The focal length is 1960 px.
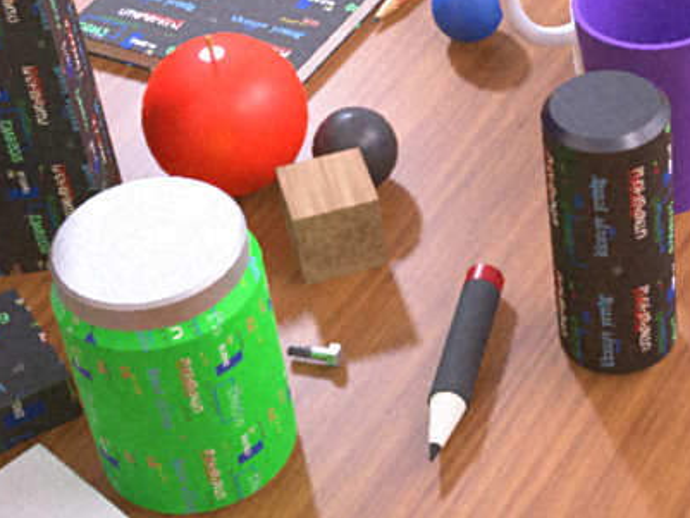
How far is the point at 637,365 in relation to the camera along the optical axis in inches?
33.44

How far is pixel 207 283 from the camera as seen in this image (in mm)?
757

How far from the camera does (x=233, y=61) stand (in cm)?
94.4

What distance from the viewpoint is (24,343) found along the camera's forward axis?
886 mm

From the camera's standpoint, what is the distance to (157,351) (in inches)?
30.01

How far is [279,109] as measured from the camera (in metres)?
0.94

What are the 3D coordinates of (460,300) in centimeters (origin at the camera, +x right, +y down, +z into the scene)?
(5.2, 1.9, 88.5)

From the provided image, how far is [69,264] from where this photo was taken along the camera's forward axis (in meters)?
0.77

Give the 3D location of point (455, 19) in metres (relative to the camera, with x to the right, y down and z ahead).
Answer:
(0.058, -0.127, 1.033)

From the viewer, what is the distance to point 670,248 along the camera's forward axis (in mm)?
822

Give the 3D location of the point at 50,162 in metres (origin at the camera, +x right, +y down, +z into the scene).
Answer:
(-0.135, -0.045, 0.917)

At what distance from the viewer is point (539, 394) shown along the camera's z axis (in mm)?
856
